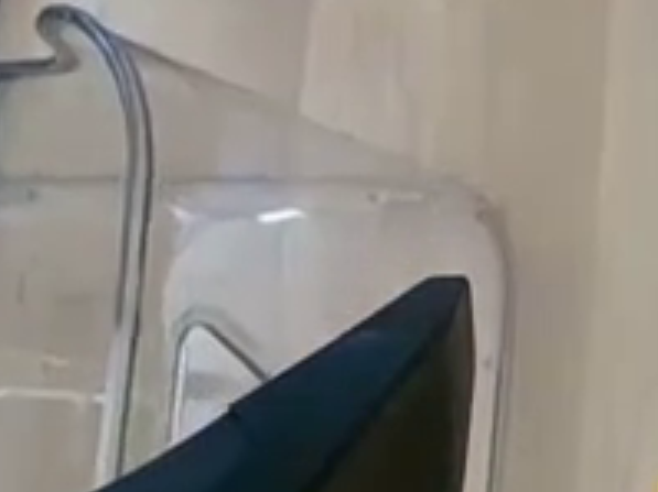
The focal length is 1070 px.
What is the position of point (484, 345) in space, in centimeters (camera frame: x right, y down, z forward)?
(3.6, 2.3, 24.6)

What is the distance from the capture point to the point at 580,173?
233 millimetres

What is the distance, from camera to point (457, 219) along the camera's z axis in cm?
25.6

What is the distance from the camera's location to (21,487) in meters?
0.361

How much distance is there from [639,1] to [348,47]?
8.8cm

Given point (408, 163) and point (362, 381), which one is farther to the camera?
point (408, 163)

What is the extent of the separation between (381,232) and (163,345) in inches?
3.28

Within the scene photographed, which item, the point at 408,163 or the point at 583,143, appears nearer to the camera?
the point at 583,143

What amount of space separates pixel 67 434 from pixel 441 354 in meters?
0.273

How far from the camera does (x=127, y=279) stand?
0.339 m

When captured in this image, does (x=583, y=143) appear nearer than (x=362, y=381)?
No

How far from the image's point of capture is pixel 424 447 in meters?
0.091

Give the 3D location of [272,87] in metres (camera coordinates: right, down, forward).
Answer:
(-0.014, -0.044, 0.308)

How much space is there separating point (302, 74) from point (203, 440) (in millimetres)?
231

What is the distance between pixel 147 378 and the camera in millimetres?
327

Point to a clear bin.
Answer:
(123, 206)

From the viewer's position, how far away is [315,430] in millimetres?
75

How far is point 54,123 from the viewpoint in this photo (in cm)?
37.7
